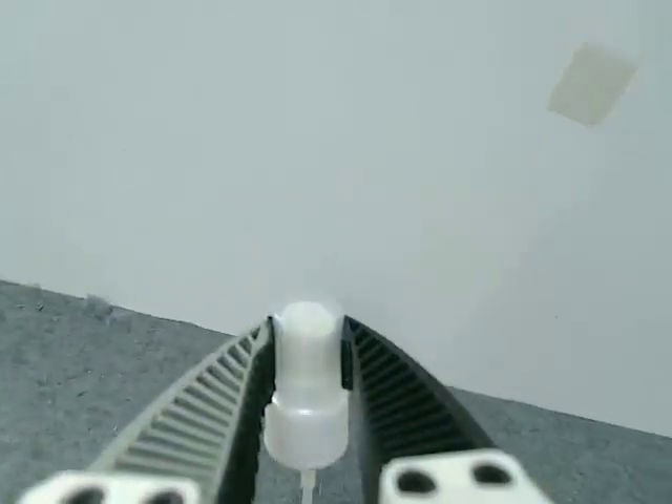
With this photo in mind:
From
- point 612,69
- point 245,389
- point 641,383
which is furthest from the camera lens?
point 641,383

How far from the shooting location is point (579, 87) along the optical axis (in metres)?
0.390

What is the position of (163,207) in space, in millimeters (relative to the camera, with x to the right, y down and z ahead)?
(-174, -50, 481)

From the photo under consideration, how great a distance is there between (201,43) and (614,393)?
56.8 centimetres

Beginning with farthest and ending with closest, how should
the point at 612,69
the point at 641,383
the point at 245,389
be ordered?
the point at 641,383
the point at 612,69
the point at 245,389

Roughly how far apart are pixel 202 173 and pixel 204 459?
41.0 centimetres

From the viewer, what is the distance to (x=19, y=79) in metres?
0.425

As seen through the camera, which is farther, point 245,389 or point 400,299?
point 400,299

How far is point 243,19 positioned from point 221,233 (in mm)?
204

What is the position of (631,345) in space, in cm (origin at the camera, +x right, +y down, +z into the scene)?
(32.0, 9.7, 51.3)

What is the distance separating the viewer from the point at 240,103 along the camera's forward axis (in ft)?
1.372

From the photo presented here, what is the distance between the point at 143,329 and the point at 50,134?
20.5 centimetres

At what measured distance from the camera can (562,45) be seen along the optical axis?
374 millimetres

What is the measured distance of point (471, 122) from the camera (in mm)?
411

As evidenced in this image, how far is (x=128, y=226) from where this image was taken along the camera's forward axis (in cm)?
49.5

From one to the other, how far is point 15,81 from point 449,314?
1.567ft

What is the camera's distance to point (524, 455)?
0.480 m

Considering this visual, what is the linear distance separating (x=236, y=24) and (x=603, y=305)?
443mm

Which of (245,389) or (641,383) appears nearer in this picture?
(245,389)

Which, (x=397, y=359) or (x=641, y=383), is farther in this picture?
(x=641, y=383)

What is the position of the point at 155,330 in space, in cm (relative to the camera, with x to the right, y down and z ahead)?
(-17.9, 7.4, 47.3)

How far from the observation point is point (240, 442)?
0.086 m

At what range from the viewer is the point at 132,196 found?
478 millimetres
